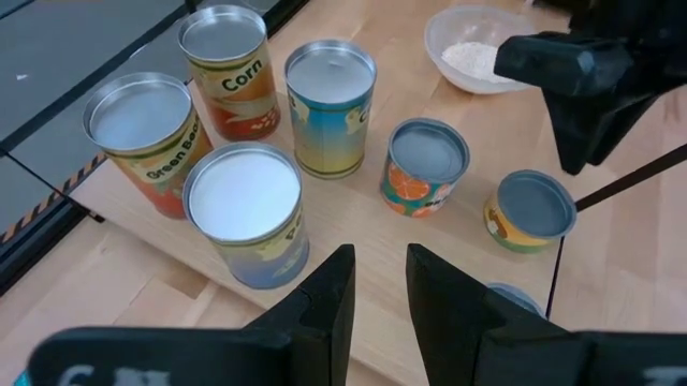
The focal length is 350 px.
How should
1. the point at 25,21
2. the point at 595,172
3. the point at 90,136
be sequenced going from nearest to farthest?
1. the point at 90,136
2. the point at 595,172
3. the point at 25,21

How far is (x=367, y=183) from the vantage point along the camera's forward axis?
332mm

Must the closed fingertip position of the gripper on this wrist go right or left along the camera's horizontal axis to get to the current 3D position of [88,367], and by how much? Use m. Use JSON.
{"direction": "left", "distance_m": 0.037}

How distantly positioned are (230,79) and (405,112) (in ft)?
0.784

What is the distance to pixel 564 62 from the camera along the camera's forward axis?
0.177 m

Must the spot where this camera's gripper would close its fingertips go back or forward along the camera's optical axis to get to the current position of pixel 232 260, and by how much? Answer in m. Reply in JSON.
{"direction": "forward", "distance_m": 0.107}

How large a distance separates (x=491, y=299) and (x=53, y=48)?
237.4cm

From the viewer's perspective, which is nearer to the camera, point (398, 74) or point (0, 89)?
point (398, 74)

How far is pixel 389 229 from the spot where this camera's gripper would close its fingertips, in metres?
0.204

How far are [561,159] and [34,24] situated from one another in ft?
8.336

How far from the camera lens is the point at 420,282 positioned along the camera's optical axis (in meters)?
0.088

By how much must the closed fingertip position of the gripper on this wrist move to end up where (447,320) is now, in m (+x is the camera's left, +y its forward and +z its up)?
(-0.011, -0.037, -0.007)

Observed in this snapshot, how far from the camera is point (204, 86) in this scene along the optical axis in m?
0.283

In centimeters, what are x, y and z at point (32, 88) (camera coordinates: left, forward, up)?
(145.5, 159.4, 50.2)

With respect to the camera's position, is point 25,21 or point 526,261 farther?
point 25,21

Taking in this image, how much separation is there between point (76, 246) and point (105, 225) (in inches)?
1.16

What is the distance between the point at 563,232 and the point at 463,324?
259 millimetres

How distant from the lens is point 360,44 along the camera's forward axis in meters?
0.508

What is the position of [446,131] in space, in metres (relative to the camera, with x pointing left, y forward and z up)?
(-0.084, 0.292, 0.055)

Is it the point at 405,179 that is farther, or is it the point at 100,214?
the point at 100,214

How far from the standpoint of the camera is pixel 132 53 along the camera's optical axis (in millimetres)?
1775

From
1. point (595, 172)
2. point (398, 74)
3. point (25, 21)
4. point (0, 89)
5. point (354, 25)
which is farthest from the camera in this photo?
point (25, 21)

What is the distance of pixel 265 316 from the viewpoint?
0.206 feet

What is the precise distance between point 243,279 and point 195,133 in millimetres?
110

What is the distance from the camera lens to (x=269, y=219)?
0.638 ft

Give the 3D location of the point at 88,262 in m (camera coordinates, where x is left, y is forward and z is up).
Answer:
(0.241, 0.322, -0.061)

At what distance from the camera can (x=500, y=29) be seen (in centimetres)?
48.8
